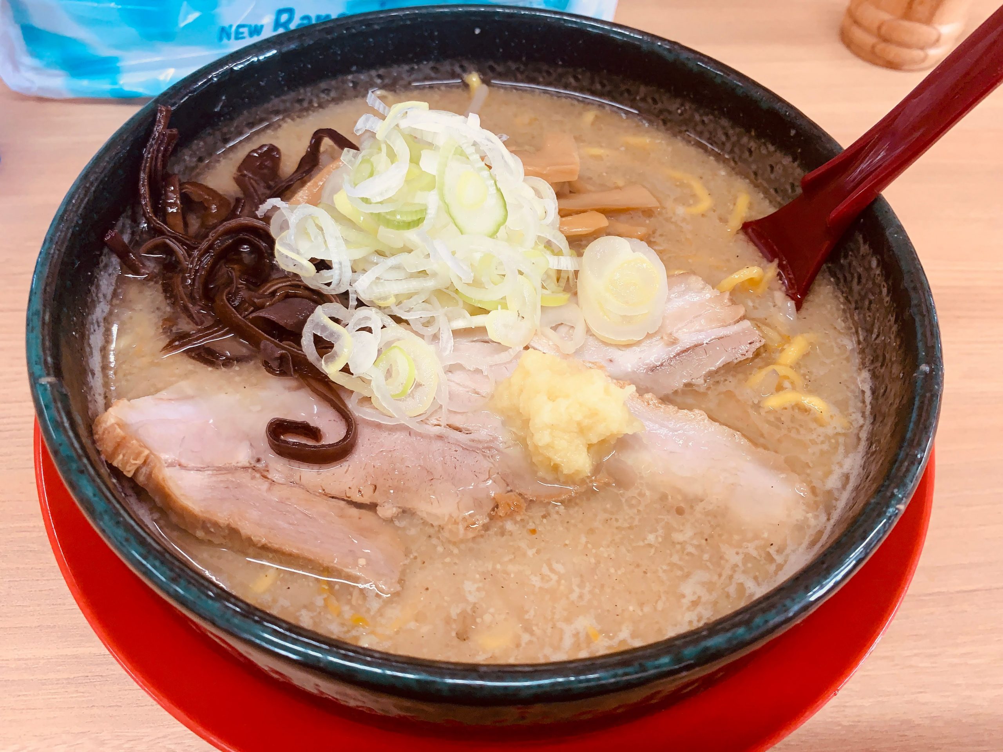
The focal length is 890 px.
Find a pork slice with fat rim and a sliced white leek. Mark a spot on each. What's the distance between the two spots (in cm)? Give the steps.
Pork slice with fat rim: at (251, 505), depth ≈ 18.1 cm
Sliced white leek: at (622, 289), depth ≈ 20.3 cm
Gap across the image ≈ 9.1 cm
Depth gap = 20.3 - 18.1 = 2.2 cm
Total distance = sqrt(gap across the image^2 + depth gap^2) = sqrt(9.1^2 + 2.2^2) = 9.4 cm
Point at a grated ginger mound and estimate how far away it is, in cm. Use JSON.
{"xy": [564, 412], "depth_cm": 17.8}
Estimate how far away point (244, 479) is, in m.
0.185
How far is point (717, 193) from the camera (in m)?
0.246
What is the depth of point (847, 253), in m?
0.216
